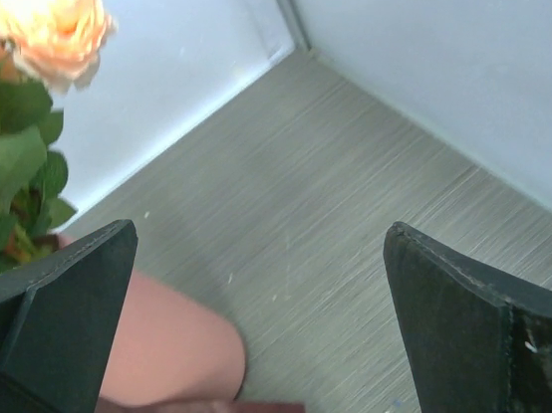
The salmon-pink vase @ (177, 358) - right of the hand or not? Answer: No
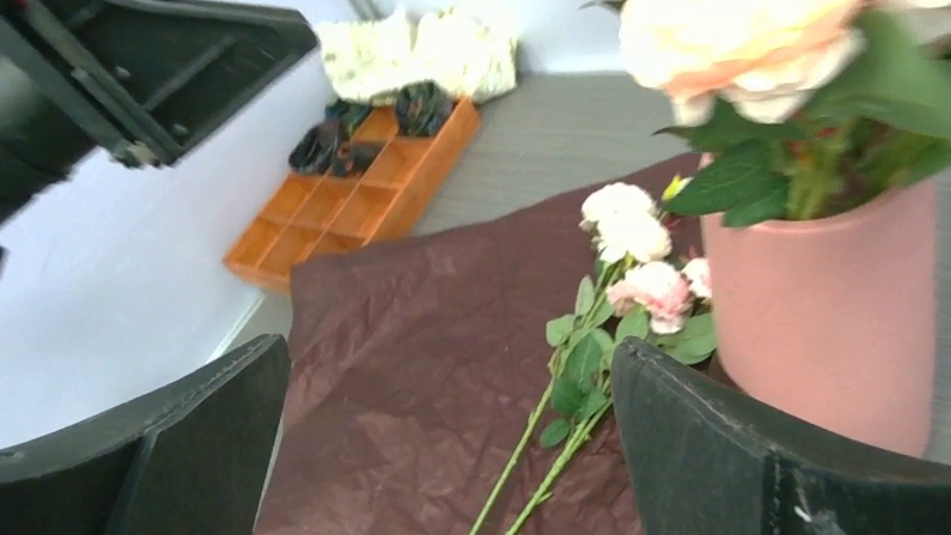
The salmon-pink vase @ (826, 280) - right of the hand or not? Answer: Yes
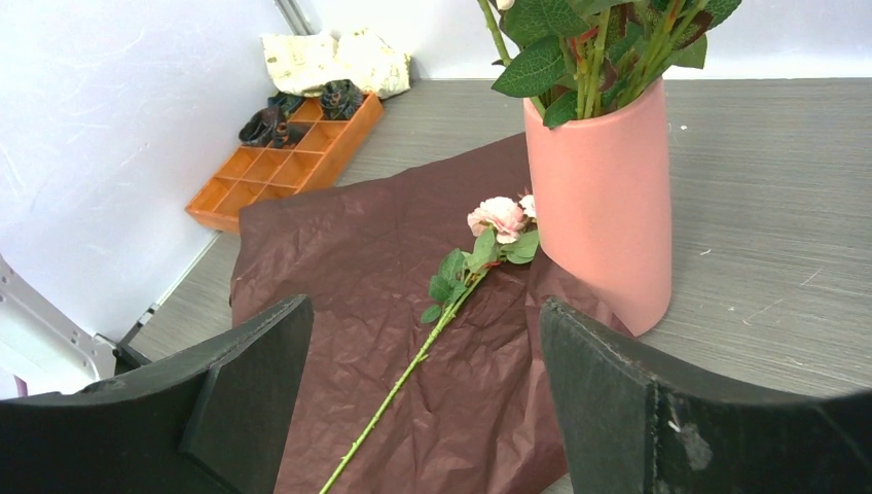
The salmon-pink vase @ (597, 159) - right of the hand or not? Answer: Yes
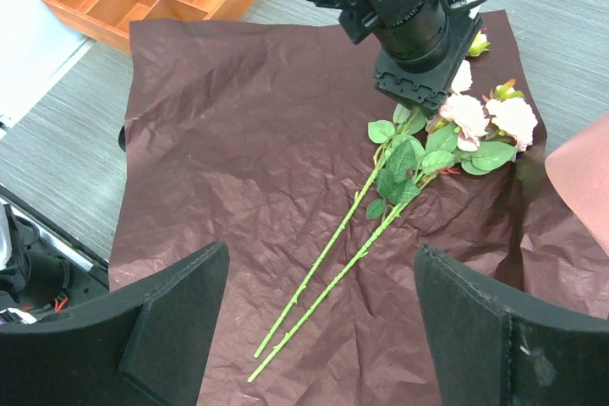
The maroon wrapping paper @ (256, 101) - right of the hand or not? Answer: No
